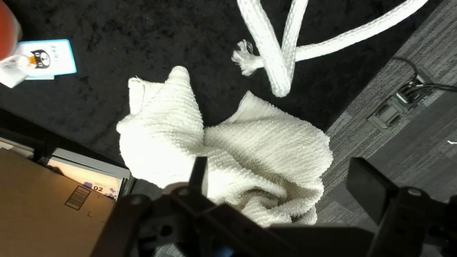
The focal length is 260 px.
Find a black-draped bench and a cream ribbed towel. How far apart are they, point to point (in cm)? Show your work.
Black-draped bench: pixel (96, 85), depth ≈ 27.1 cm
Cream ribbed towel: pixel (229, 153), depth ≈ 26.9 cm
Offset in the image plane ≈ 15.4 cm
Depth offset = 27.1 − 26.9 = 0.2 cm
Total distance = √(offset in the image plane² + depth offset²) = √(15.4² + 0.2²) = 15.4 cm
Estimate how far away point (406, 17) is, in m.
0.24
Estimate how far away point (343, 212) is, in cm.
158.3
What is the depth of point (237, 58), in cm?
25.1
